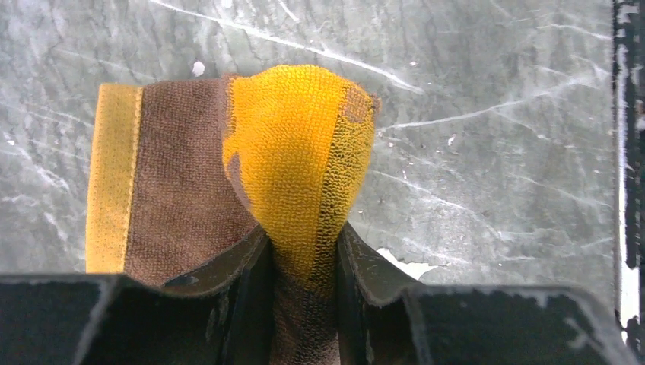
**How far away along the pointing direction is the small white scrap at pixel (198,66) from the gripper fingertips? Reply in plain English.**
Only counting the approach direction, the small white scrap at pixel (198,66) is forward of the fingertip plane by 7.8 cm.

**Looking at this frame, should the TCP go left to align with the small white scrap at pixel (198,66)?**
Yes

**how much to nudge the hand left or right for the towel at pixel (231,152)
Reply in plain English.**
The lateral move that lines the hand up with the towel at pixel (231,152) is 2.7 cm to the left.

